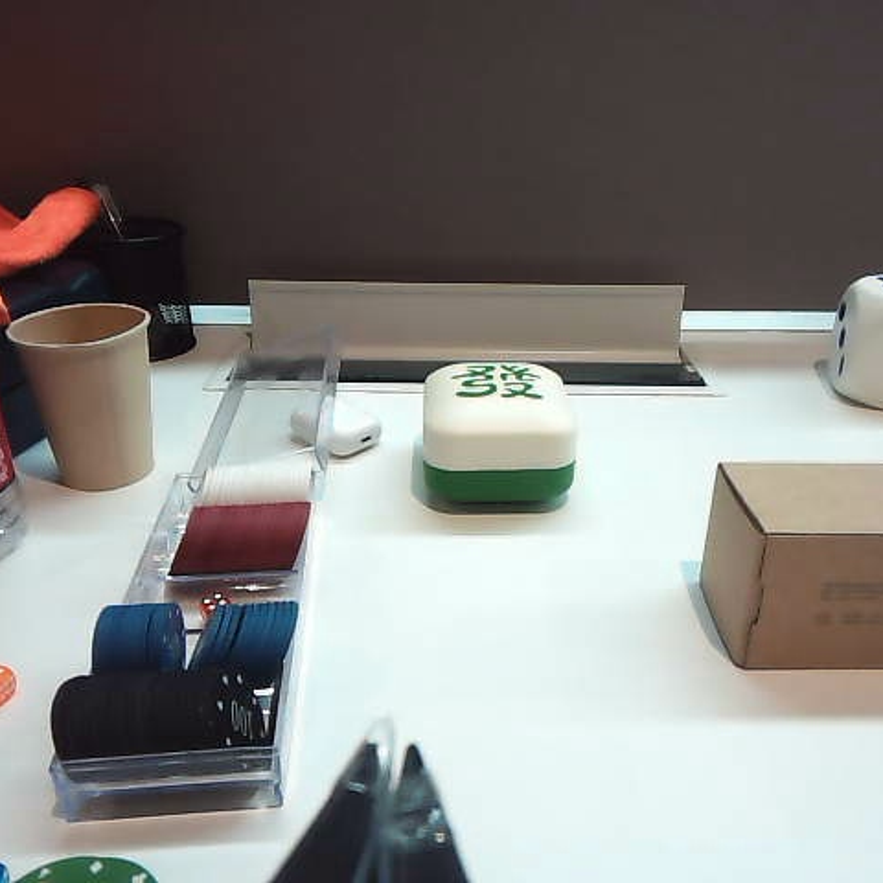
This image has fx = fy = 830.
By my estimate, the box @ (874,561) is 34 centimeters from the camera.
Laterally, the box @ (874,561) lies away from the gripper tips by 17 centimeters to the right.
